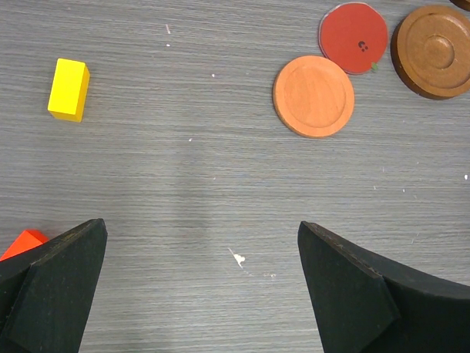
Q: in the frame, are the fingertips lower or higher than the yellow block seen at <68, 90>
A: lower
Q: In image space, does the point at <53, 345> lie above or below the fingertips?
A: below
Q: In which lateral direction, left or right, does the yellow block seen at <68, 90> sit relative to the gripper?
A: left
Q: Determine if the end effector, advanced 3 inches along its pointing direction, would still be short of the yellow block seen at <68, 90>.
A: yes
